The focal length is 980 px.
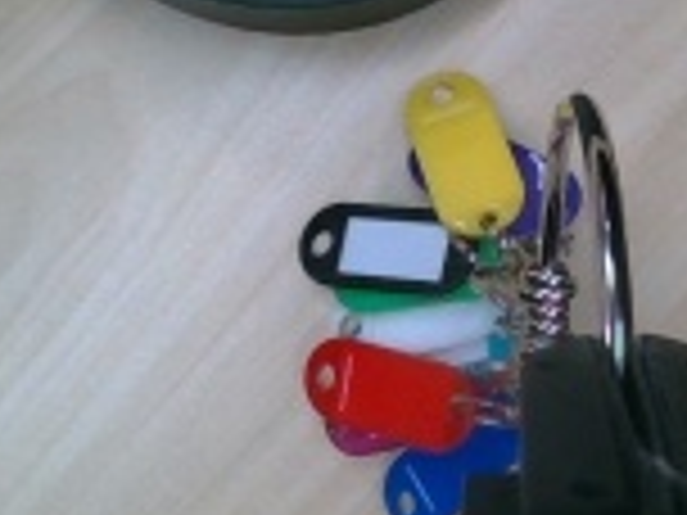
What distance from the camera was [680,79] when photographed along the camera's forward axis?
0.248 meters

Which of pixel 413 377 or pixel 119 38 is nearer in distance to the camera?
pixel 413 377

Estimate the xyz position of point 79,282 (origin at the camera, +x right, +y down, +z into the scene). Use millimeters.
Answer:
(-64, 7, 259)

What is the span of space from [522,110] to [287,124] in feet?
0.194

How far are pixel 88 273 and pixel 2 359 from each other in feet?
0.099

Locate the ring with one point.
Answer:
(603, 232)

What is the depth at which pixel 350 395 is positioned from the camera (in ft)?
0.776

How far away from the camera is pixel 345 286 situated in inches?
9.67

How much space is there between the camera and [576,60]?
0.820 ft

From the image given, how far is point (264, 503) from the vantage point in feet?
0.841

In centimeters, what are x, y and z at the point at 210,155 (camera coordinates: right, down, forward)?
(-3.1, -2.5, 25.7)

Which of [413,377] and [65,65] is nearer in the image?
[413,377]

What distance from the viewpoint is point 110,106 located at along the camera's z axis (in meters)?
0.258

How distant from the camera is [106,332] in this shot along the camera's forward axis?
259 millimetres

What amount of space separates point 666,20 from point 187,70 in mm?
121

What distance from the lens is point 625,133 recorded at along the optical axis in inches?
9.80

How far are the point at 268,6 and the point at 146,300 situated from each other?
7.9 cm
